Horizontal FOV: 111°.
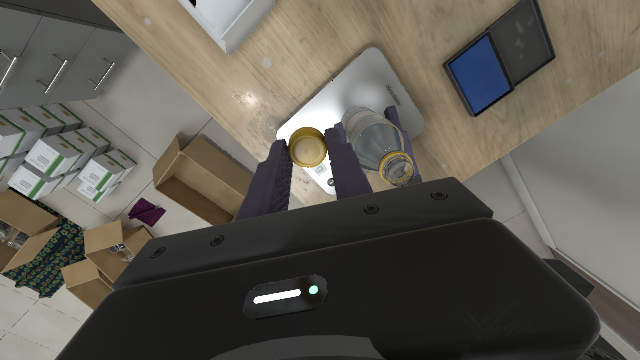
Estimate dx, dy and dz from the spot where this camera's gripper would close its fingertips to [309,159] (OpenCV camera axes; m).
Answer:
(0.002, 0.010, -0.006)

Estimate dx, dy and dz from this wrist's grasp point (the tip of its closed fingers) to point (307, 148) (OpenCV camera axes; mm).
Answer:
(0, 2, -11)

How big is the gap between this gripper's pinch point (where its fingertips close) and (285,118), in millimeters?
234

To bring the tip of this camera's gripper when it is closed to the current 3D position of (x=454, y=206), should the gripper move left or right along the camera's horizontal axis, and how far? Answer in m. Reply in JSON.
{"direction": "right", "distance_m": 0.048}

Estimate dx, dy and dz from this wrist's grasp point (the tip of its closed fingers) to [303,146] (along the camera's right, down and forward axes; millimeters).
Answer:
(-3, 1, -12)

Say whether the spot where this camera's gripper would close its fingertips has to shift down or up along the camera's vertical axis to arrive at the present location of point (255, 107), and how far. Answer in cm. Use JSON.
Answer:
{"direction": "up", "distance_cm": 9.9}

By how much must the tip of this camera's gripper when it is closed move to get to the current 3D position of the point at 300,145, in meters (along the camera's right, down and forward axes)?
(-0.005, 0.000, -0.012)

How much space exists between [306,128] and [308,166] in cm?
3.0

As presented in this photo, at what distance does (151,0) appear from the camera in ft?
1.06

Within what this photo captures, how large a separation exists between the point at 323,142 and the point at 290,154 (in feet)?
0.09

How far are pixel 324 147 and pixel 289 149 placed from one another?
0.03 m

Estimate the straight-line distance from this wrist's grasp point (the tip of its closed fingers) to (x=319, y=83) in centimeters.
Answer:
23.3

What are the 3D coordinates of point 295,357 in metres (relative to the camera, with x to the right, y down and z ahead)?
(-0.004, 0.029, 0.036)

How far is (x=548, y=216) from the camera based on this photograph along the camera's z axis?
138.4 cm

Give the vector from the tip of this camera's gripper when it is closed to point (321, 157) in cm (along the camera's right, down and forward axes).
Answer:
(1.1, 0.9, -0.7)

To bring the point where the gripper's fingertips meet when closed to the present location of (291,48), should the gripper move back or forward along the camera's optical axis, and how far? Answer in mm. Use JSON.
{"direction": "forward", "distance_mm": 168}

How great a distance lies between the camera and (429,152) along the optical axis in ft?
1.41

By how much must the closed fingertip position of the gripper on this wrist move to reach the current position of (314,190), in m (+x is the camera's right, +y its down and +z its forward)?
(-0.001, 0.048, 0.276)

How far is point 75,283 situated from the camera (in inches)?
59.55

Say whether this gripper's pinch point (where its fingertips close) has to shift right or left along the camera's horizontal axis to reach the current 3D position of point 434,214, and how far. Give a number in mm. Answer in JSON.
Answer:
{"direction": "right", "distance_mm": 42}
